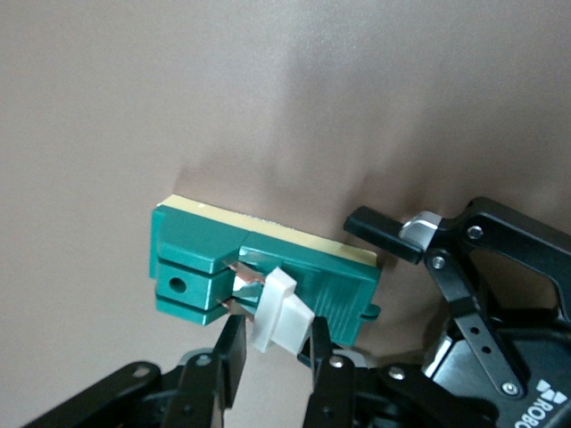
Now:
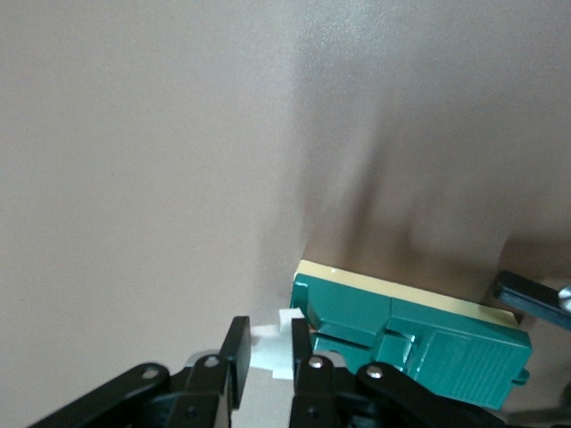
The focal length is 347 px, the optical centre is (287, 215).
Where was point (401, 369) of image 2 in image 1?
[258, 304]
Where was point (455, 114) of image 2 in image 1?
[309, 38]
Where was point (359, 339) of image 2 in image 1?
[202, 266]
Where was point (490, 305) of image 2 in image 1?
[354, 245]
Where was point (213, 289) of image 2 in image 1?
[92, 229]
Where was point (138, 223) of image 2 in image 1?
[11, 156]
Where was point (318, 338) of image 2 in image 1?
[160, 263]
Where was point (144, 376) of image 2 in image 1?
on the gripper
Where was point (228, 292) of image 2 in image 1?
[107, 232]
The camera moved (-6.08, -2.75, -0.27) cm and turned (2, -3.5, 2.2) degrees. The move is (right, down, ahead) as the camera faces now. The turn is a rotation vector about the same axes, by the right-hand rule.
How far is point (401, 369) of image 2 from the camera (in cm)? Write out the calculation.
Same point in image 1: (258, 304)
Lens distortion: small
Without the rotation = (258, 304) rotated by (-2, 3.5, -2.2) degrees = (283, 317)
Parallax in x = 283 − 401 = -118 px
Pixels from centre = 283 − 287 = -4 px
Depth = (focal length × move right − pixels from centre × move ahead) ÷ parallax = (347 × (-6.08) − (-4) × (-0.27)) ÷ (-118) = (-2109.76 − 1.08) ÷ (-118) = -2110.84 ÷ (-118) = 17.9 cm
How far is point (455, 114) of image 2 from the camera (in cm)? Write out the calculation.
Same point in image 1: (309, 38)
Lens distortion: small
Without the rotation = (309, 38) rotated by (-2, 3.5, -2.2) degrees = (323, 51)
Parallax in x = 323 − 455 = -132 px
Pixels from centre = 323 − 287 = 36 px
Depth = (focal length × move right − pixels from centre × move ahead) ÷ parallax = (347 × (-6.08) − 36 × (-0.27)) ÷ (-132) = (-2109.76 − (-9.72)) ÷ (-132) = -2100.04 ÷ (-132) = 15.9 cm
